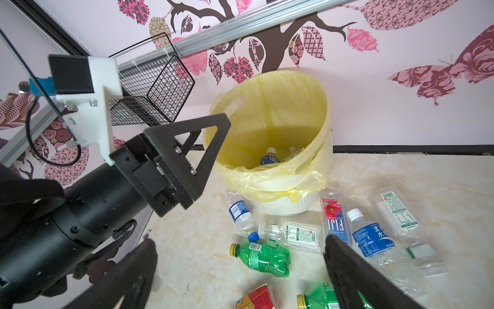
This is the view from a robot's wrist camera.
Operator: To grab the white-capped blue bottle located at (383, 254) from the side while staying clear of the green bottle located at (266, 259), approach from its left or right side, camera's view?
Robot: Right.
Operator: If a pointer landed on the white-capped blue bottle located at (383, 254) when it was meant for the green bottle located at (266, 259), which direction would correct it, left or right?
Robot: Left.
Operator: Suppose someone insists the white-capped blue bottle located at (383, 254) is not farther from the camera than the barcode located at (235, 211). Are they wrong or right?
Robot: Right.
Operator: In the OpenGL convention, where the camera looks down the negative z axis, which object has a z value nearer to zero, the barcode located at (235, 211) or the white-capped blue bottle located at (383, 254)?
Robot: The white-capped blue bottle.
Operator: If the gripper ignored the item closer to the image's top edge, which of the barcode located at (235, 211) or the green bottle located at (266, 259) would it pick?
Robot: The green bottle.
